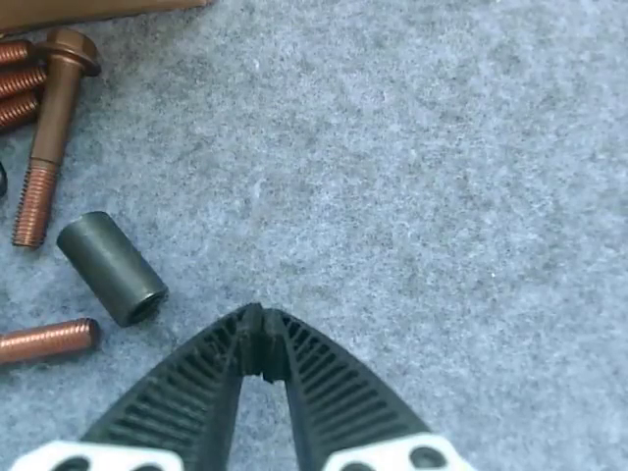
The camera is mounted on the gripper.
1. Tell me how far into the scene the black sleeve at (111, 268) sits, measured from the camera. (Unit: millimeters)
131mm
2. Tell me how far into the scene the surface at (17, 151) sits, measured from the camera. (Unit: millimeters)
154mm
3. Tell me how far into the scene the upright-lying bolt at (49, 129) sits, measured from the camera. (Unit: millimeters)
146mm
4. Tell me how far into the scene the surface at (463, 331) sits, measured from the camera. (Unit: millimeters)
136mm
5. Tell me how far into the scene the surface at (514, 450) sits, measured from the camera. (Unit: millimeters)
129mm
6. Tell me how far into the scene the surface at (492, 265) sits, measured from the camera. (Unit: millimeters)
138mm
